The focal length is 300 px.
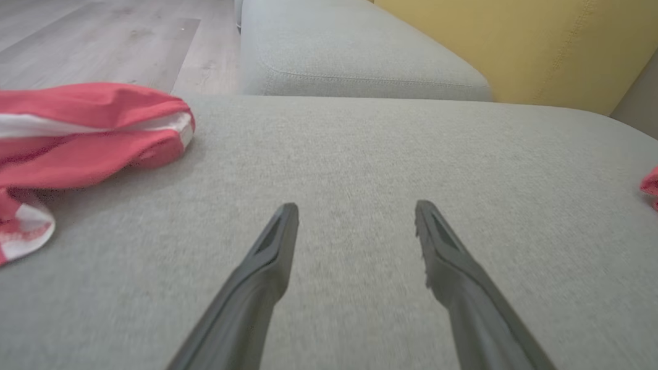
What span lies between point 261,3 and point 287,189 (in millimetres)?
966

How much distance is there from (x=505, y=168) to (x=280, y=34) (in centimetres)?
58.4

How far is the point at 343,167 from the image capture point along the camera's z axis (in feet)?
0.831

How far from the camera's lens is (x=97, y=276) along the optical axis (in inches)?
6.43

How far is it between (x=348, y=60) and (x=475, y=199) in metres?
0.462

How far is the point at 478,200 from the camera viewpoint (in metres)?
0.239

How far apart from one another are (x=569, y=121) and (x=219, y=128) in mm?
504

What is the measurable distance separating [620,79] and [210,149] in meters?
0.895

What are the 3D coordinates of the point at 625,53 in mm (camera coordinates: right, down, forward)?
(650, -291, 584)

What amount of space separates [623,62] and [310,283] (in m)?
0.859

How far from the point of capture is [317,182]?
9.29 inches

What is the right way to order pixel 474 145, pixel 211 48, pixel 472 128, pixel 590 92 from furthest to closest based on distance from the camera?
pixel 211 48 → pixel 590 92 → pixel 472 128 → pixel 474 145

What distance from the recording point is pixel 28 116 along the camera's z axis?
0.586 feet

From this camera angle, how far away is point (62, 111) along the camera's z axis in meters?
0.186

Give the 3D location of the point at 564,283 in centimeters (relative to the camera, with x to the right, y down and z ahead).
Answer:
(15.8, 6.6, 18.6)

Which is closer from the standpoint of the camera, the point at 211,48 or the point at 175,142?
the point at 175,142

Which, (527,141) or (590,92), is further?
(590,92)

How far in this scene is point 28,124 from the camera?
0.179 meters

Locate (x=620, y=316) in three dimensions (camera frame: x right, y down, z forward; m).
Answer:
(0.189, 0.086, 0.174)

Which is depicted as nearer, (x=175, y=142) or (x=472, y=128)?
(x=175, y=142)

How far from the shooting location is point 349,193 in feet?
0.752

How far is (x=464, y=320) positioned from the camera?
67 mm

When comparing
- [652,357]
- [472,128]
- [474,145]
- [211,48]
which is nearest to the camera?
[652,357]
